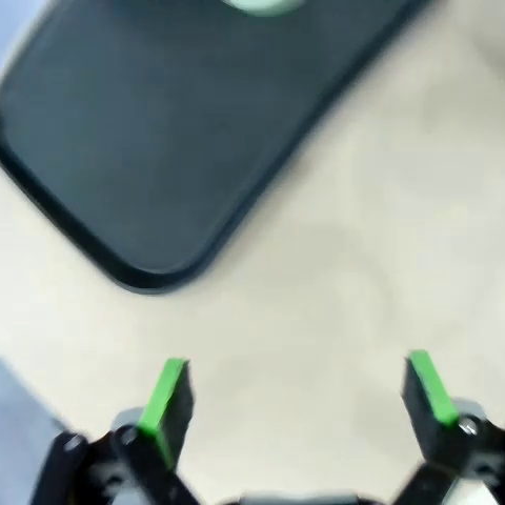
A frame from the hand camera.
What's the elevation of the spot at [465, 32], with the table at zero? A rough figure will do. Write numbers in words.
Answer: Zero inches
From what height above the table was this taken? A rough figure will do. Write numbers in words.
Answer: Ten inches
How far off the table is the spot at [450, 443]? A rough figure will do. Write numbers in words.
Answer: Seven inches
